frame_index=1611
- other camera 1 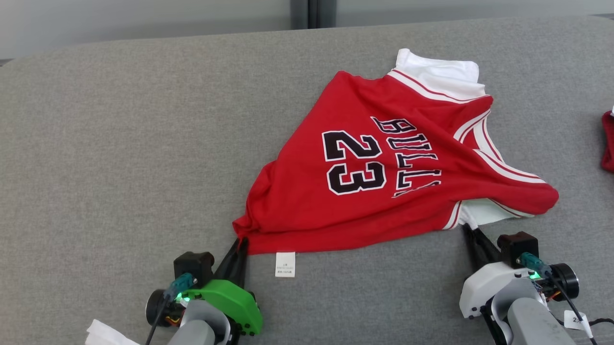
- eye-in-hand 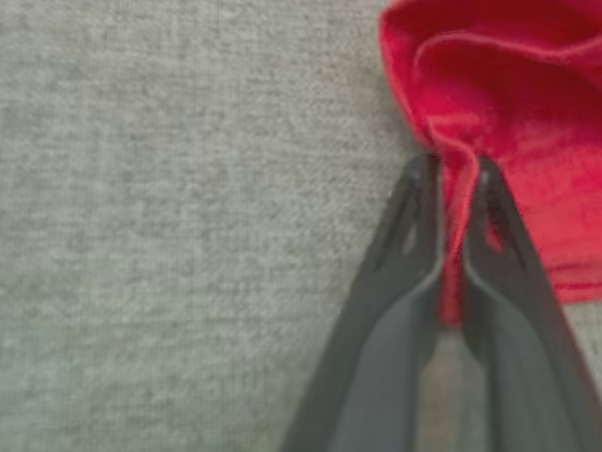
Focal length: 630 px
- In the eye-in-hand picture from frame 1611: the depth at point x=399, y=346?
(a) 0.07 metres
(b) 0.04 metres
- (a) 0.07 metres
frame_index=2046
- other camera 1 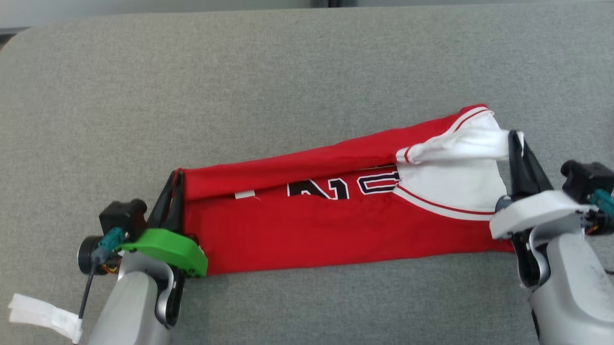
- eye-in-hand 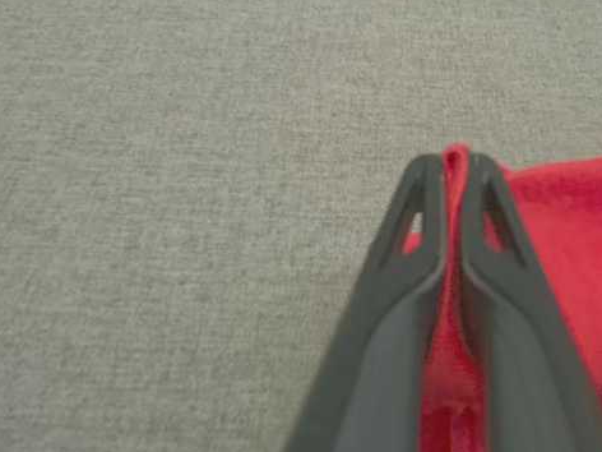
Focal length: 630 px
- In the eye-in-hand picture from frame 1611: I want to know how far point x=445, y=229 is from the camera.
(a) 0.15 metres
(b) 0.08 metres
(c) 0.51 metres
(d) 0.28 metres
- (b) 0.08 metres
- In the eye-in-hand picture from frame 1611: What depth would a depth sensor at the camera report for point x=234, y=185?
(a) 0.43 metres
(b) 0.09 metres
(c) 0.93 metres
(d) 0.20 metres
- (b) 0.09 metres
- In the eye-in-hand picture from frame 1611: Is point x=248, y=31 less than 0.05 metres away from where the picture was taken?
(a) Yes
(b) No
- (b) No
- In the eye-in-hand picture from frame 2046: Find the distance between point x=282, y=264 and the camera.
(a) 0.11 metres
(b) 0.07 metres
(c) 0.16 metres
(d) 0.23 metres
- (c) 0.16 metres
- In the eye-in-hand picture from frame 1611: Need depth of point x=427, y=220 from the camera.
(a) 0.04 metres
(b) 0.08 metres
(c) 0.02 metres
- (b) 0.08 metres
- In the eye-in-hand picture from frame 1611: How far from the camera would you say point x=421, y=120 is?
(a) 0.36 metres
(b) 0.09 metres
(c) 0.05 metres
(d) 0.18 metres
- (b) 0.09 metres
